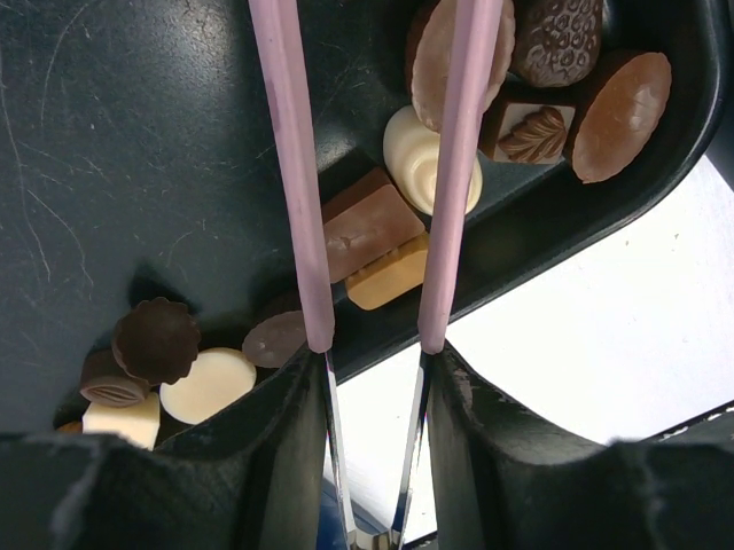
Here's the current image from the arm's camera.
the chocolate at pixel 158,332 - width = 2.8 cm
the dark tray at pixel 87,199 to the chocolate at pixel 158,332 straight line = 4.8 cm
